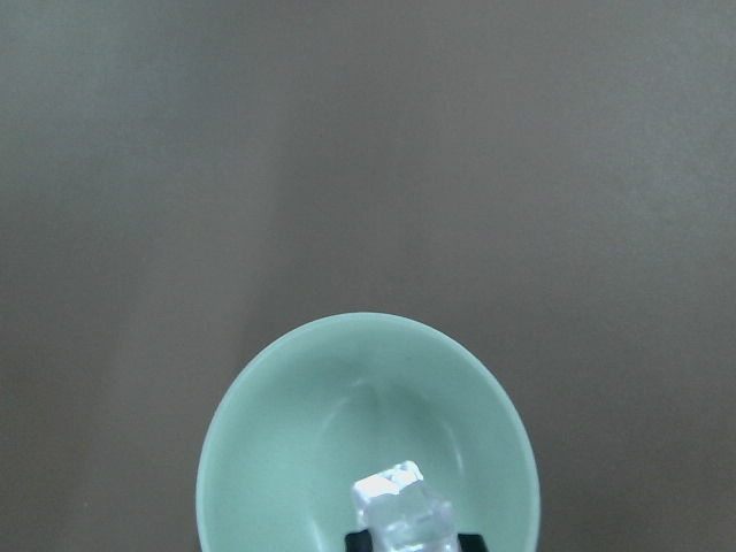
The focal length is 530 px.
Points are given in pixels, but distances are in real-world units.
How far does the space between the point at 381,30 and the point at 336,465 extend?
263 mm

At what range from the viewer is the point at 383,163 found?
0.31 metres

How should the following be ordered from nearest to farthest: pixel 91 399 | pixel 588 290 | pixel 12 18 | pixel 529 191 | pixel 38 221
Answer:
pixel 588 290 < pixel 529 191 < pixel 91 399 < pixel 38 221 < pixel 12 18

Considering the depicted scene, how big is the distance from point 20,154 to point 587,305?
39.0 cm

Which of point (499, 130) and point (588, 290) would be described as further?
point (499, 130)

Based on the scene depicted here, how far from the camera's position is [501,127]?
30.0 cm

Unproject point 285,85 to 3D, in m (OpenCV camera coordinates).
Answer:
(-0.054, -0.122, 0.343)

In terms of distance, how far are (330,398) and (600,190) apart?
175 mm

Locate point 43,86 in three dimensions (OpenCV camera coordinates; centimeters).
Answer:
(-24.4, -14.0, 39.6)

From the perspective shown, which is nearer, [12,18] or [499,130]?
[499,130]

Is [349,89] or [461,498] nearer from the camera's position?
[461,498]

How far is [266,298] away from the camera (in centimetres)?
30.1

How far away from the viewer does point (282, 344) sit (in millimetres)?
229

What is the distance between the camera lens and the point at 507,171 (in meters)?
0.29

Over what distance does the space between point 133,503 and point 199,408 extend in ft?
0.19

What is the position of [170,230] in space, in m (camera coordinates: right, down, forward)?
(-0.123, -0.027, 0.330)

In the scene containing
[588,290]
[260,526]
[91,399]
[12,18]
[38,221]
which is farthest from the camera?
[12,18]

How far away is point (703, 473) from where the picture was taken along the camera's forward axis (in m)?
0.23

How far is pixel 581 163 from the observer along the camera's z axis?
0.28 metres

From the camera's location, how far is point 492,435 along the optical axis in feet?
0.71

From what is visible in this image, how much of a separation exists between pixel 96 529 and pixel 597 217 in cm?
31.0

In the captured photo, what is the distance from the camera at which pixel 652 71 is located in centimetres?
29.0

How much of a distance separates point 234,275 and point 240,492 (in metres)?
0.12
